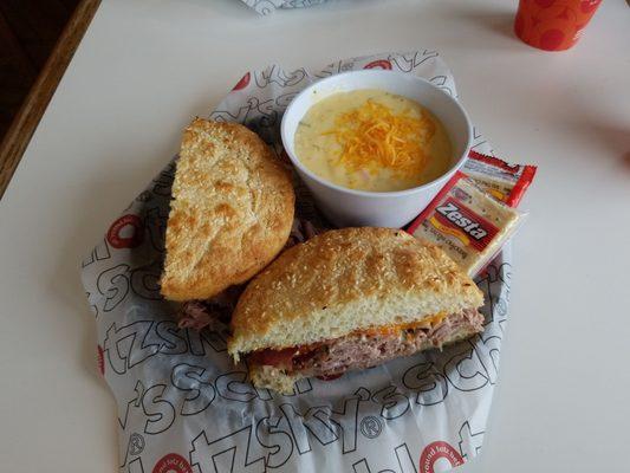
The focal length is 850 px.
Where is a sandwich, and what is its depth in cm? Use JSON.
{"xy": [351, 305], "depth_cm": 44.3}
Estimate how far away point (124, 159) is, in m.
0.56
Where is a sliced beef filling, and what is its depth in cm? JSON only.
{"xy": [368, 348], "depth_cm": 45.9}
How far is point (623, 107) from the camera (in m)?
0.59
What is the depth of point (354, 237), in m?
0.47
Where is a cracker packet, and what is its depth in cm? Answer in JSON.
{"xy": [467, 224], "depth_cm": 48.7}
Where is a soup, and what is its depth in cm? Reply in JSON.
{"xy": [372, 141], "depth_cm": 49.4}
